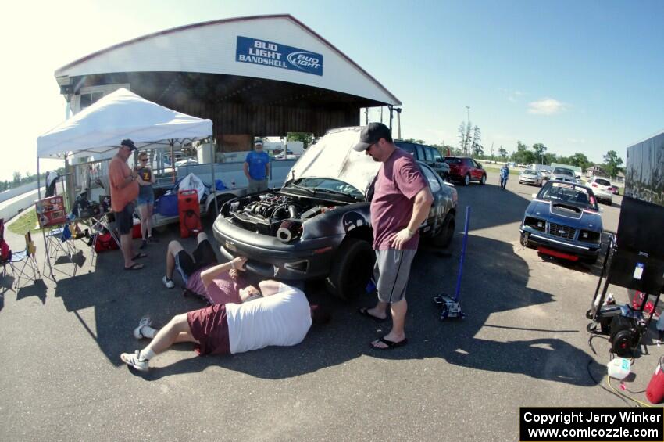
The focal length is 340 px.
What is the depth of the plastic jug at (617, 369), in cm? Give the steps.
Edges: (607, 369), (631, 368)
True span ≈ 19.8 cm
Span in pixels = sqrt((631 - 607)^2 + (369 - 368)^2) = 24 px
Distance from the camera = focal length * true span / span in pixels = 340 * 19.8 / 24 = 280.5 cm
